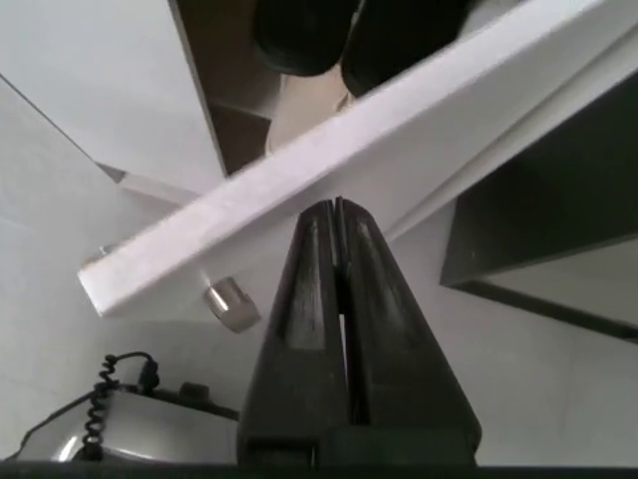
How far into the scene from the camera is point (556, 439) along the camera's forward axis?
1042 mm

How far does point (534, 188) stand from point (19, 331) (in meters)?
1.073

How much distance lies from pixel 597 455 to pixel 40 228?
1.404 metres

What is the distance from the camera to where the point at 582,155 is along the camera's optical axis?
58.4 cm

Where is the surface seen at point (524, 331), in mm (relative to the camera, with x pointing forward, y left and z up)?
(1050, -488, -221)

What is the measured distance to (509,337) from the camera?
3.437 ft

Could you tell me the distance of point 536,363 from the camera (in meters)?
1.052

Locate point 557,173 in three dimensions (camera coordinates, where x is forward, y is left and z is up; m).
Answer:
(0.635, -0.343, 0.095)

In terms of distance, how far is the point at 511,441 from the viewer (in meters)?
1.031

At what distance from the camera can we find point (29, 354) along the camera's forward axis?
3.056 ft

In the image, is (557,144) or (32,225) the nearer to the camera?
(557,144)

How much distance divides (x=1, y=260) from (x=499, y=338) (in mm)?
1164

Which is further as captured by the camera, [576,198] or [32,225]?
[32,225]

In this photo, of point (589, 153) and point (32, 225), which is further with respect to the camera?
point (32, 225)

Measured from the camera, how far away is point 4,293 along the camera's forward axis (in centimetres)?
94.0

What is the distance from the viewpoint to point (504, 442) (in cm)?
103.3

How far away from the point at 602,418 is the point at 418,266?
0.575 meters
